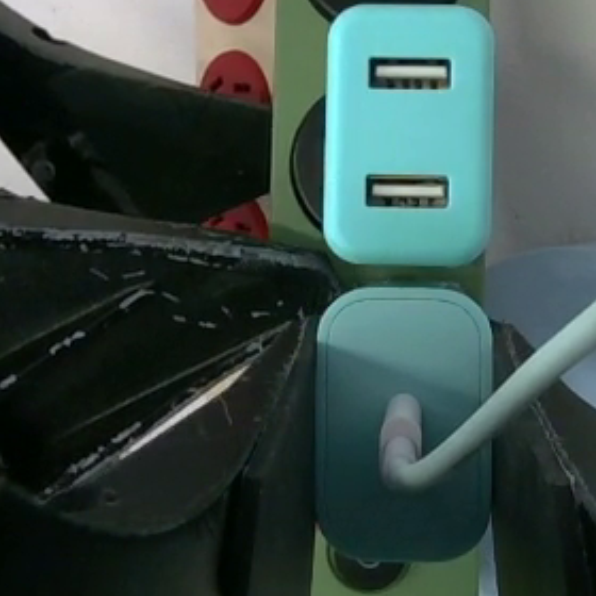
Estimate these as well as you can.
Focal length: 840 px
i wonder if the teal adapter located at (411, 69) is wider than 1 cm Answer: Yes
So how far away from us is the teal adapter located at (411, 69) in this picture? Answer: 13 cm
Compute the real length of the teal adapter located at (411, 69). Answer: 4 cm
